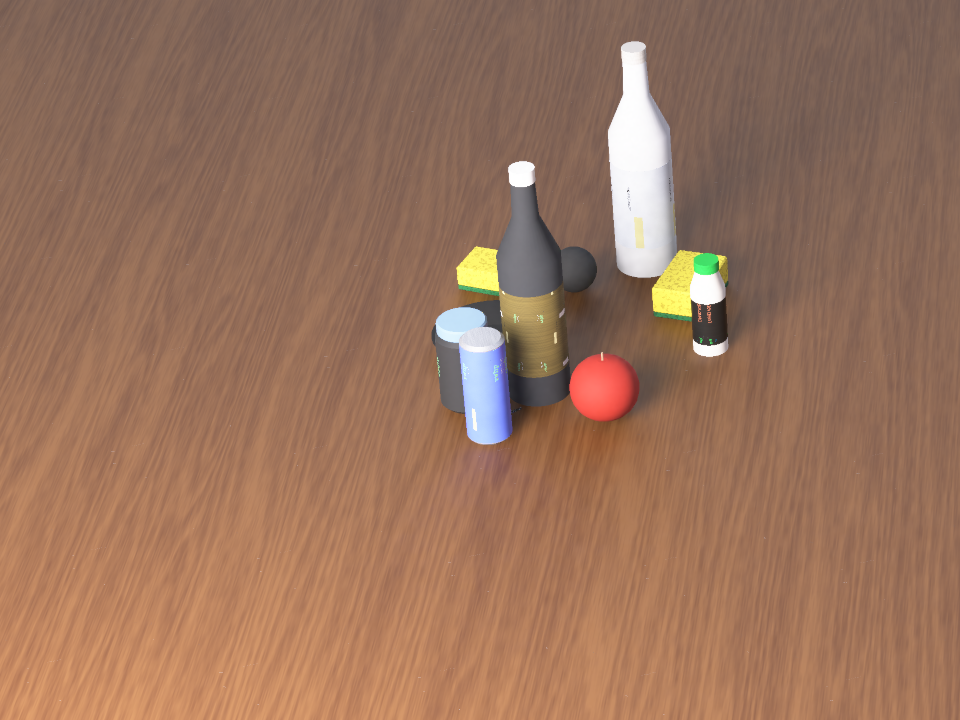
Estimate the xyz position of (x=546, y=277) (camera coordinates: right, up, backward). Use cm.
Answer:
(7.7, 9.6, -471.9)

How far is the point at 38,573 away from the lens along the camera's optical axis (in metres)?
4.584

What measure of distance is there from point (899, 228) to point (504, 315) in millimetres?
610

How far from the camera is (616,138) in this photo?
495.6 centimetres

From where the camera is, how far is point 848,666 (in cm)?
431.4

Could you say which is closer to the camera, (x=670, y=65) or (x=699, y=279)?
(x=699, y=279)

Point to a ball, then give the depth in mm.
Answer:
(577, 268), 4988 mm

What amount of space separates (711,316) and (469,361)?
0.334 metres

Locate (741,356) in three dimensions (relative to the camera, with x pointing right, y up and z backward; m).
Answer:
(0.313, 0.004, -4.865)

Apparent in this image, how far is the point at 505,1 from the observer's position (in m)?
5.727

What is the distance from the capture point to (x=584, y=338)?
4.929 metres

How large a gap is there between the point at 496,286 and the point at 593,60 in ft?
2.072

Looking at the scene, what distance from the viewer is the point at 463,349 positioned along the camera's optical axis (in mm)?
4680

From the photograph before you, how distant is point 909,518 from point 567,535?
0.383 m

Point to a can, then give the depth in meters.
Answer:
(485, 385), 4.693 meters

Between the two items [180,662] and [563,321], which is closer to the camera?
[180,662]

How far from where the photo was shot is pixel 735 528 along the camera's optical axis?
14.938 feet

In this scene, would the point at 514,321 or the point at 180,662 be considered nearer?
the point at 180,662

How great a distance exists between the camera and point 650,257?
5027 mm
